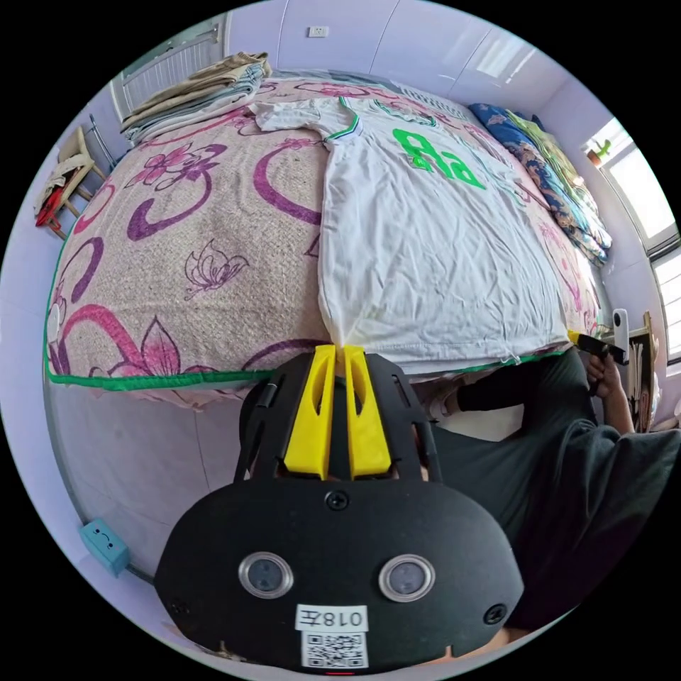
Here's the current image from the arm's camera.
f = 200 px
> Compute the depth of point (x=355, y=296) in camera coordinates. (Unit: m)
Point (x=355, y=296) lies at roughly 0.243 metres from the camera.
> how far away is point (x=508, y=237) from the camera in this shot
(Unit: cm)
The camera is separated from point (x=508, y=237) by 34.6 centimetres.
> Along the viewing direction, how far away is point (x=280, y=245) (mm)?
From the lens, point (x=280, y=245) is about 240 millimetres away.
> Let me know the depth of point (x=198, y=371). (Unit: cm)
The z-distance from the camera to point (x=198, y=371) is 23.8 centimetres.
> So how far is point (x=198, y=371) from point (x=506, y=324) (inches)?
Taking depth into account, point (x=198, y=371) and point (x=506, y=324) are 21.2 inches apart.
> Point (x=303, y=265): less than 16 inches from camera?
Yes.
